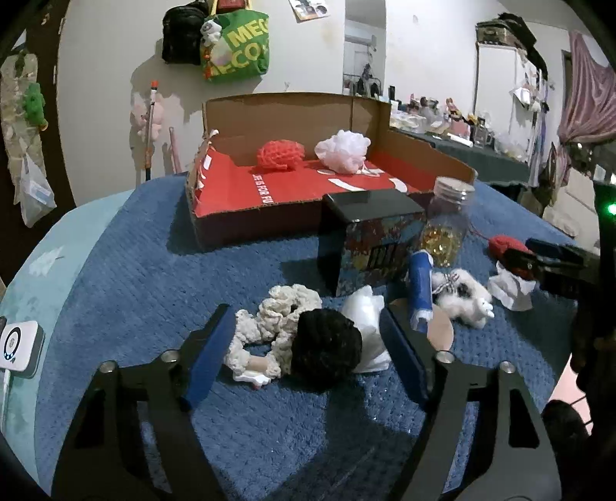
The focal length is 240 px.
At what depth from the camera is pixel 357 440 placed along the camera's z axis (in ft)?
0.28

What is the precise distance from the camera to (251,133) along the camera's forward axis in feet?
1.28

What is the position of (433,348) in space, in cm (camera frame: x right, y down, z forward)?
(4.6, 3.7, 7.2)

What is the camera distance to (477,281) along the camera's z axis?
0.548ft

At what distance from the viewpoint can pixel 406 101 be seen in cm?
129.3

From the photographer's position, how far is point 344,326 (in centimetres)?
10.8

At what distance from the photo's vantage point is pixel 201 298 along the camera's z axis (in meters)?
0.16

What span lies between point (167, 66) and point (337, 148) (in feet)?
3.74

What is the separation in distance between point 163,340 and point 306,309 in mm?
99

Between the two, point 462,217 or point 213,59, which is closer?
point 462,217

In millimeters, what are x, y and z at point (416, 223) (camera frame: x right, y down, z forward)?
(77, -16, 154)

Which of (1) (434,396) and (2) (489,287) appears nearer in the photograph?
(1) (434,396)

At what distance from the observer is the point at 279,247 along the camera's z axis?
21.8 centimetres

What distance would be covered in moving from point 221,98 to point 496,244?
0.46m

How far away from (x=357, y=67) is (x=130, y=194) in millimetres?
4587

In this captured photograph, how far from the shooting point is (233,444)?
0.08 meters

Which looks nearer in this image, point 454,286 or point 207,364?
point 207,364
